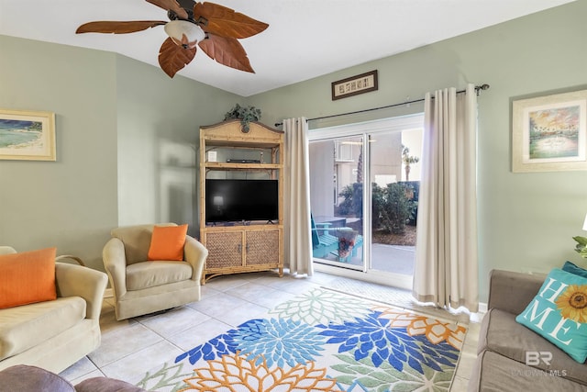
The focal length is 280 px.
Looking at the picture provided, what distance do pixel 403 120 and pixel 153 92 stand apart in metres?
3.07

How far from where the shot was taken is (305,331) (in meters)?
2.39

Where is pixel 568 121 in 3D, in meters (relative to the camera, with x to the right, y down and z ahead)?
(2.24, -0.61, 2.29)

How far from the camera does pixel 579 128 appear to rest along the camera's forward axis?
7.40ft

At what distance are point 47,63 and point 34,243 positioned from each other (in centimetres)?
185

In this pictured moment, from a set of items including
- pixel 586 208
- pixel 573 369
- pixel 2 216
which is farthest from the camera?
pixel 2 216

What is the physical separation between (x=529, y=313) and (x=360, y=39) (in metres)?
2.67

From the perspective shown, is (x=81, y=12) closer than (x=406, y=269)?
Yes

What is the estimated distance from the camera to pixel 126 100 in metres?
3.28

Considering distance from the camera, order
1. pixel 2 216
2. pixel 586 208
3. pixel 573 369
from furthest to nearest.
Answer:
pixel 2 216 → pixel 586 208 → pixel 573 369

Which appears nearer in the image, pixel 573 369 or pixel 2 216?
pixel 573 369

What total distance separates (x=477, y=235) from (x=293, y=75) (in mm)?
2871

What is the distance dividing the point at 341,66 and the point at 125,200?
10.1 ft

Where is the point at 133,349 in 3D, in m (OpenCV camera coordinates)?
(-1.21, 1.16, 2.13)

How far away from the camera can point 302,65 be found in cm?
348

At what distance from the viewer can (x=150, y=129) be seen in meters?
3.53

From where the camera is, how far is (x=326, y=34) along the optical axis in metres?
2.76

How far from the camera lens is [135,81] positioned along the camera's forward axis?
11.0 feet

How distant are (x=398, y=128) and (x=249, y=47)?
190cm

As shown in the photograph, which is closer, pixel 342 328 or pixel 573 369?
pixel 573 369

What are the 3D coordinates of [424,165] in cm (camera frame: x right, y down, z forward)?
(134, -31, 287)

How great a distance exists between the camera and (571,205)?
2295mm

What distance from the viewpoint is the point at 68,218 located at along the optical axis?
3.01m
